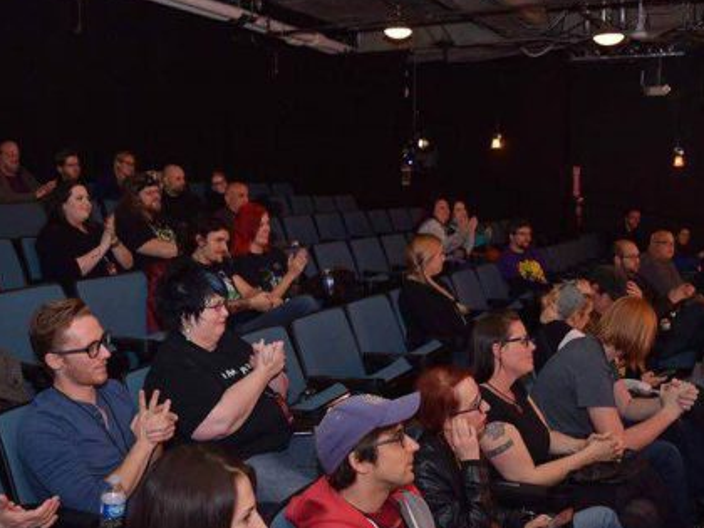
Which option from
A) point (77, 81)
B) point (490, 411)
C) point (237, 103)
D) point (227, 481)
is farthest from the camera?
point (237, 103)

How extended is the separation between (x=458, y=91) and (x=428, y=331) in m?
8.50

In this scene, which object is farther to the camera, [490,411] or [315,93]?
[315,93]

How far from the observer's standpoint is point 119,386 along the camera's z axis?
256 centimetres

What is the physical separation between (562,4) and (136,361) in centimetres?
575

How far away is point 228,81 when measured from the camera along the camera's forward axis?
371 inches

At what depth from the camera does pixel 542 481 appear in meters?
2.61

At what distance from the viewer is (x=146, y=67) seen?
26.6 feet

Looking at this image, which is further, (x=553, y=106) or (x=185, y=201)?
(x=553, y=106)

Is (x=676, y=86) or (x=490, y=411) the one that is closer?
(x=490, y=411)

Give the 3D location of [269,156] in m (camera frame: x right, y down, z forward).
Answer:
(-1.13, -1.45, 10.46)

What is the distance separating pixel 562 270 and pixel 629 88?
467 centimetres

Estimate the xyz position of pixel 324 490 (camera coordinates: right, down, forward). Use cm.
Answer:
(-7, 54, 180)

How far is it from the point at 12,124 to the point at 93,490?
5.48m

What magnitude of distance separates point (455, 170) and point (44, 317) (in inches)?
426

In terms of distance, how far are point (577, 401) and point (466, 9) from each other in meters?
6.71

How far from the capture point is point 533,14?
30.4 ft

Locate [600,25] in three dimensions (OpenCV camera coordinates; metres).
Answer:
(2.73, -2.60, 8.55)

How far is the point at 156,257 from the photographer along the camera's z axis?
15.9 ft

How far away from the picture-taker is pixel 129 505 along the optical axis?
2141 millimetres

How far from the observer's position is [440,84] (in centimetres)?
1257

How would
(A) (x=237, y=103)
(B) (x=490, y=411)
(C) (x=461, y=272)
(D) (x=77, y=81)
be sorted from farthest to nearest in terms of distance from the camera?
1. (A) (x=237, y=103)
2. (D) (x=77, y=81)
3. (C) (x=461, y=272)
4. (B) (x=490, y=411)

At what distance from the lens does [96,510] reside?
81.3 inches
